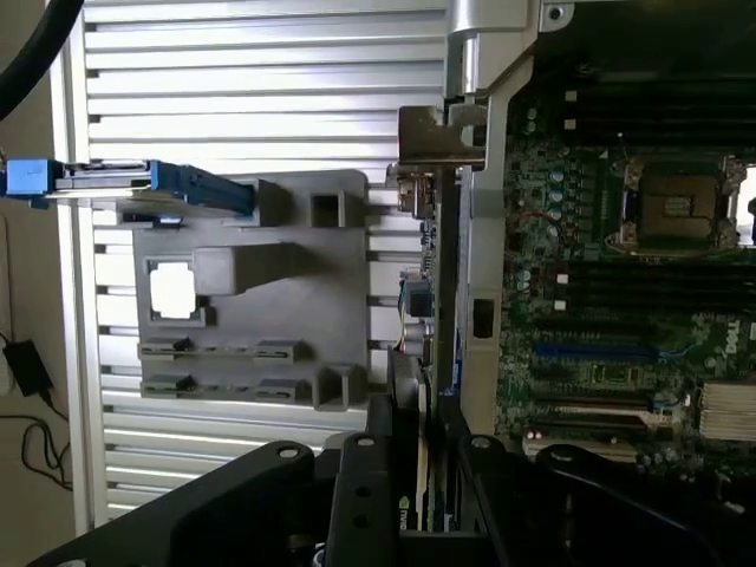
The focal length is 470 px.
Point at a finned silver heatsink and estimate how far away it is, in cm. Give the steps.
Pixel: (728, 404)
Edge pixels: (727, 440), (730, 383)
Size in pixels = √((730 − 727)² + (440 − 383)²) = 57 px
Physical size ≈ 4.6 cm
Depth = focal length × physical size ÷ size in pixels = 470 × 4.6 ÷ 57 = 37.9 cm
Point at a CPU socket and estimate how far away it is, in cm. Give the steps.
Pixel: (680, 200)
Edge pixels: (623, 203), (736, 208)
Size in pixels = √((736 − 623)² + (208 − 203)²) = 113 px
Physical size ≈ 8.0 cm
Depth = focal length × physical size ÷ size in pixels = 470 × 8.0 ÷ 113 = 33.3 cm
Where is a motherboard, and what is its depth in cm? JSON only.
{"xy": [629, 354], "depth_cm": 36.7}
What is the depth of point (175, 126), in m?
0.42
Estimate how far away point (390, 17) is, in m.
0.38
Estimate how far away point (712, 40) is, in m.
0.28
